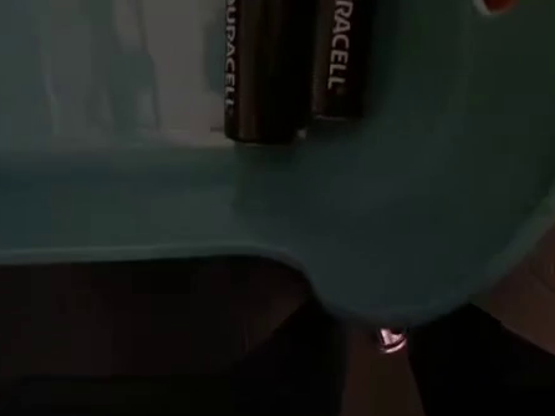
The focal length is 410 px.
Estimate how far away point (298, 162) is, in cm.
8.1
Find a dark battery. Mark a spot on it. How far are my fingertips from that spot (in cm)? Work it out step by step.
Where the fingertips would meet: pixel (372, 290), depth: about 10.9 cm
Dark battery: pixel (345, 18), depth: about 7.3 cm
Forward = object depth - fingertip depth = 7.3 - 10.9 = -3.6 cm
Right of the fingertips: about -0.8 cm
Down from the fingertips: about -5.5 cm
Total distance = sqrt(forward^2 + right^2 + down^2) = sqrt((-3.6)^2 + (-0.8)^2 + (-5.5)^2) = 6.6 cm
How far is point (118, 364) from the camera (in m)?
0.110
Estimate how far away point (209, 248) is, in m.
0.062
